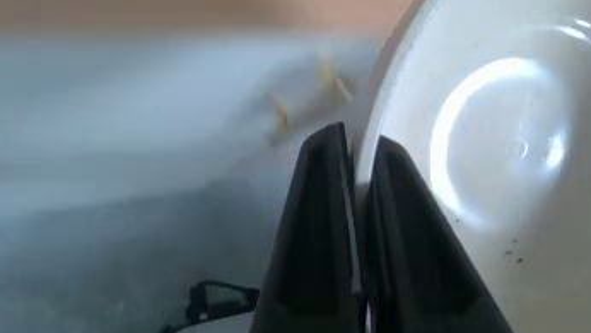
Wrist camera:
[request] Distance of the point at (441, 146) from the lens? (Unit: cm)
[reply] 15.5 centimetres
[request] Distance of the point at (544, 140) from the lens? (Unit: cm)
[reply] 16.1 centimetres
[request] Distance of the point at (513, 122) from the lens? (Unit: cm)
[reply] 15.8 centimetres
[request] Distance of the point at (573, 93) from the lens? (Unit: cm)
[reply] 15.8 centimetres
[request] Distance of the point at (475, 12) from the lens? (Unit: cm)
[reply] 13.4 centimetres
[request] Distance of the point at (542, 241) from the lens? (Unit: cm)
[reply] 16.5 centimetres
